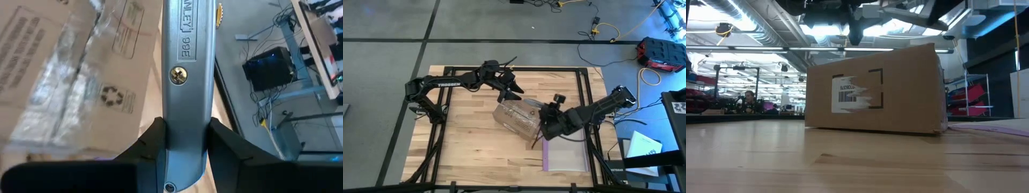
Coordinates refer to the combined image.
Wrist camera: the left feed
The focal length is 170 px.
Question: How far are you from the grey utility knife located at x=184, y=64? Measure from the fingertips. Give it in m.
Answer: 0.040 meters.

